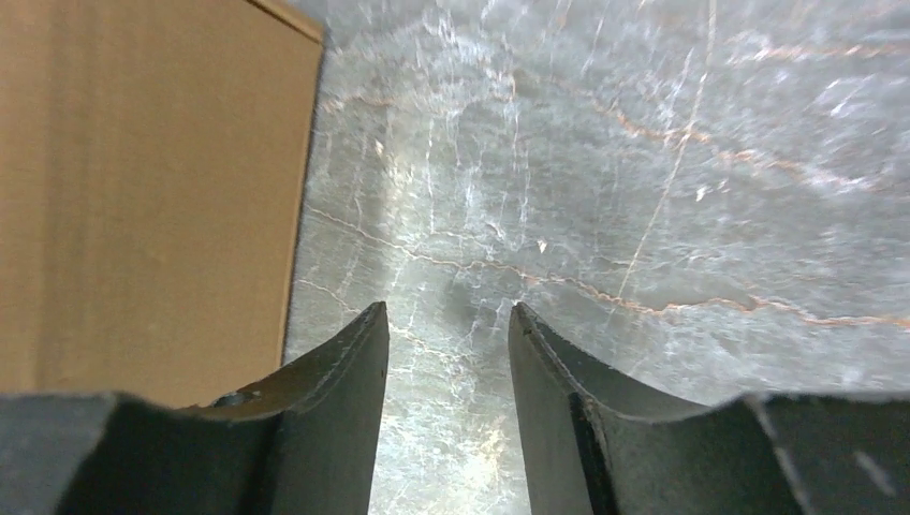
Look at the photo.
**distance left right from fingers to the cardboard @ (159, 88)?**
Looks like 7.3 cm to the left.

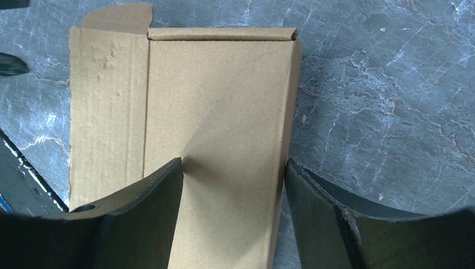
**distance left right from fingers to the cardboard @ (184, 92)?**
Looks like 3.0 cm to the left.

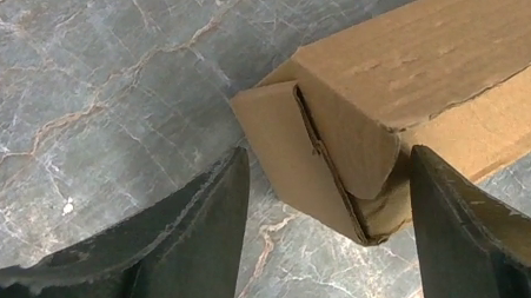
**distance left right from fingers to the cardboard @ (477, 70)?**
Looks like 4.1 cm to the right.

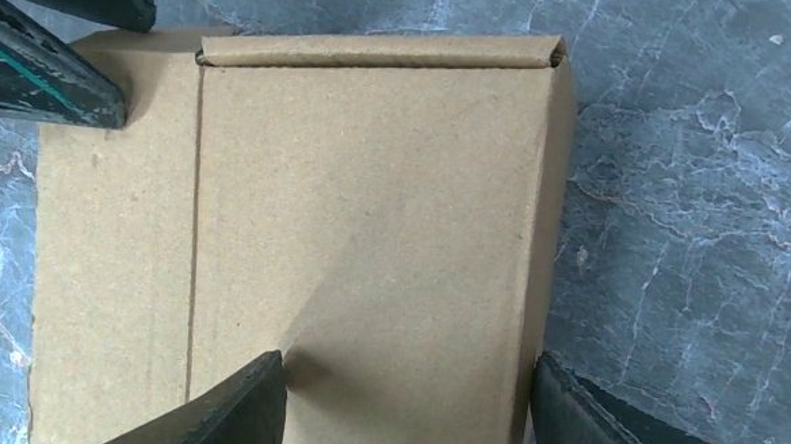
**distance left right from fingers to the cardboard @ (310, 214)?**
Looks like 2.4 cm to the left.

